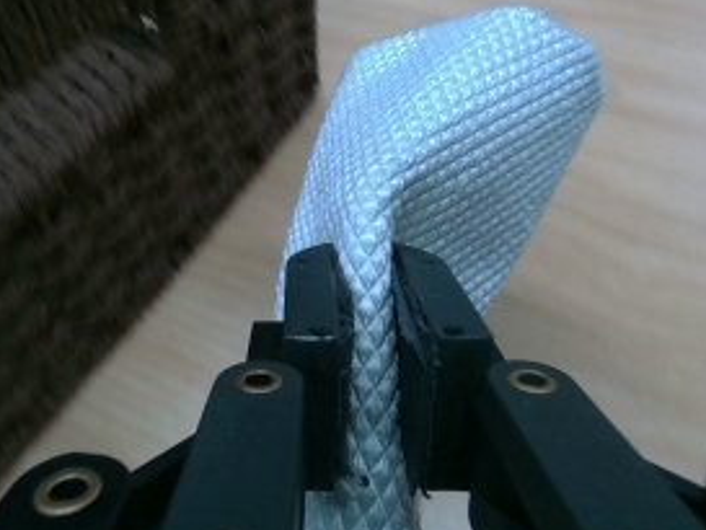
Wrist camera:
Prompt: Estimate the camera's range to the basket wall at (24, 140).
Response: About 126 mm.

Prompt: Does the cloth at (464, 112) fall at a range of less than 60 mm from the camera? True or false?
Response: False.

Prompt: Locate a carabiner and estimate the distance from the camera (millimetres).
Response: Not in this picture.

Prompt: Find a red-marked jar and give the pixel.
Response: No red-marked jar in view.

